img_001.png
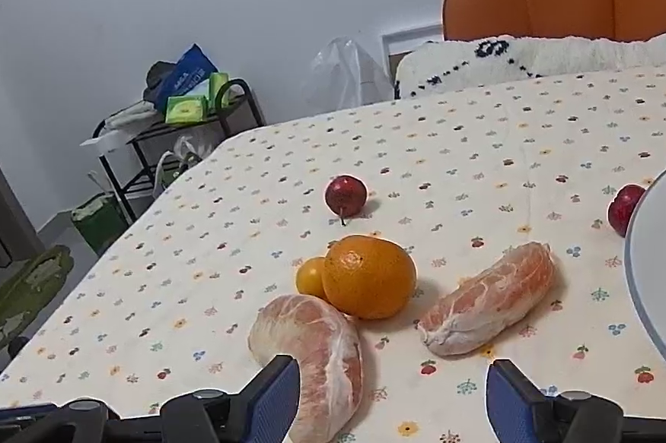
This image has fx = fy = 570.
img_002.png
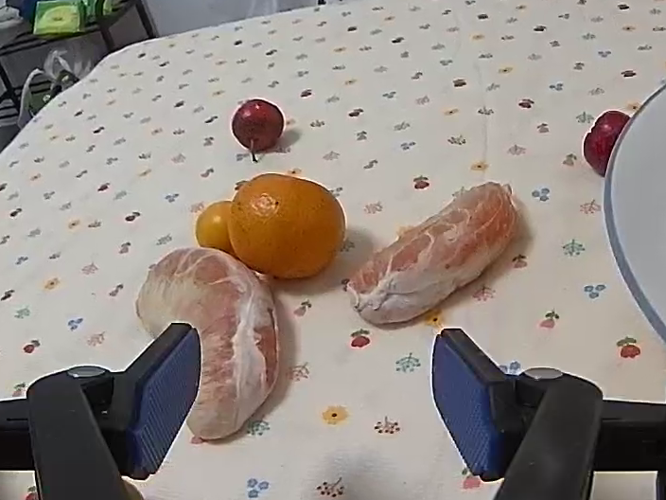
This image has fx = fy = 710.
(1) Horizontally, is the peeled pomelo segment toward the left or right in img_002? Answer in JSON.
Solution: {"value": "right"}
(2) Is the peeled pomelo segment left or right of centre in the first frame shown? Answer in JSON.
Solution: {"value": "right"}
